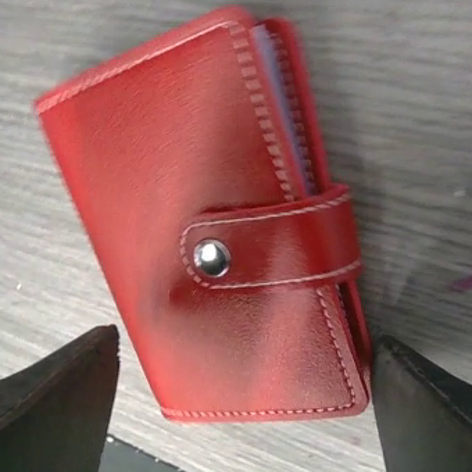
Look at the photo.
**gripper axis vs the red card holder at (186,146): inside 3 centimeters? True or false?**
False

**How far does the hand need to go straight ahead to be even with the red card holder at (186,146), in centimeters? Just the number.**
2.3

